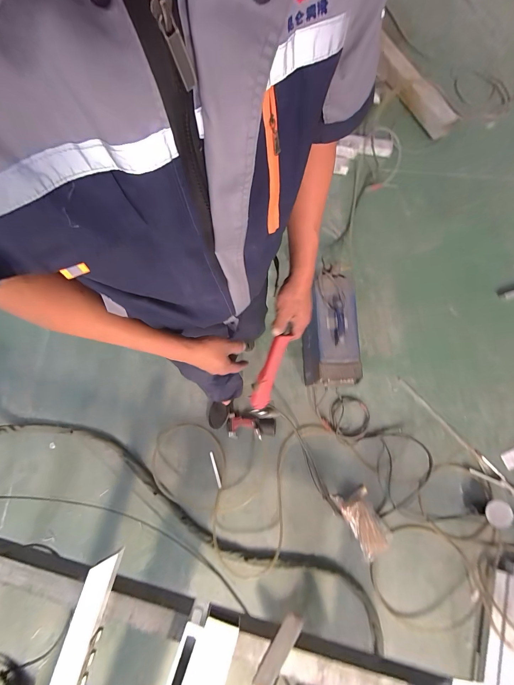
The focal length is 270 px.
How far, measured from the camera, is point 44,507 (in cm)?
131.5

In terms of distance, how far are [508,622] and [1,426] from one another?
238.7cm

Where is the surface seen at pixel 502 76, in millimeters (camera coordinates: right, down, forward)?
(1398, -1511, 1536)

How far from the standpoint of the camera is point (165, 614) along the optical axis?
0.852 meters

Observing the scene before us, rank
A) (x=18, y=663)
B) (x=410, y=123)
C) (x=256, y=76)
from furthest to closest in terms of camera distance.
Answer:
1. (x=410, y=123)
2. (x=18, y=663)
3. (x=256, y=76)

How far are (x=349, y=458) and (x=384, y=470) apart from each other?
16.6 centimetres

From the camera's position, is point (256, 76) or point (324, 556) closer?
point (256, 76)

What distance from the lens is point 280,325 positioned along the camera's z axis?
1.724ft

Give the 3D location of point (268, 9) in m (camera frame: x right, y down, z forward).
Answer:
(0.006, -0.165, 0.133)

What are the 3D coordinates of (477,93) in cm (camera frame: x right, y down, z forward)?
(124.8, -141.1, 153.1)

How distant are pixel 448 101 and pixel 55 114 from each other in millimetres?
2109

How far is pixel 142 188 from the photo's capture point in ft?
0.671

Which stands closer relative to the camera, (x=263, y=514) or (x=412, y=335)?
(x=263, y=514)

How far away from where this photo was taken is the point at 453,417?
1.346 m

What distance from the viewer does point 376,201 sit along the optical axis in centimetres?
154.3

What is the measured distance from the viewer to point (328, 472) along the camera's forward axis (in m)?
1.303

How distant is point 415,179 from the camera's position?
150.3 centimetres

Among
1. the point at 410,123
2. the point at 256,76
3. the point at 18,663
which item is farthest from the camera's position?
the point at 410,123

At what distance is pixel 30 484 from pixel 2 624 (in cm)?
57.8

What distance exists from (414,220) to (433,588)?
5.982 feet

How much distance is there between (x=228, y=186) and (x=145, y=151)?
6.7 cm

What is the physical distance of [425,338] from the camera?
1441mm

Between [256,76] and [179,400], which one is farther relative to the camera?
[179,400]
